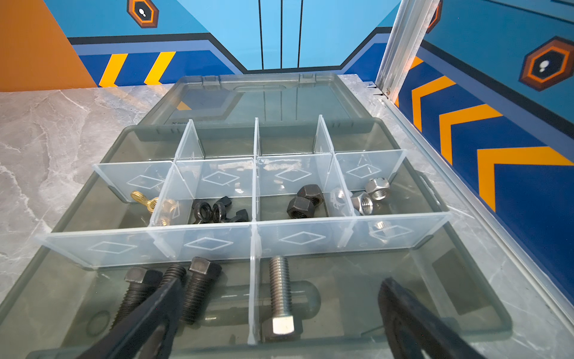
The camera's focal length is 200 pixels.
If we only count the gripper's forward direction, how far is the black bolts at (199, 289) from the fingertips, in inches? Still 1.5 in.
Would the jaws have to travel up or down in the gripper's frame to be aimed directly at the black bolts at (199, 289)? In the gripper's own frame, pointing straight at the black bolts at (199, 289) requires the gripper to move down.
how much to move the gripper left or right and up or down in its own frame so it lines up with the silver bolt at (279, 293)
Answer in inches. It's 0.1 in left and 2.1 in down in the gripper's frame.
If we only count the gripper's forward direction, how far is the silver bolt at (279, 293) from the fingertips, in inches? Still 1.4 in.
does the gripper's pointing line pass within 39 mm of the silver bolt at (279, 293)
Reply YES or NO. NO.
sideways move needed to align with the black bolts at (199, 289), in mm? 63 mm left, approximately.
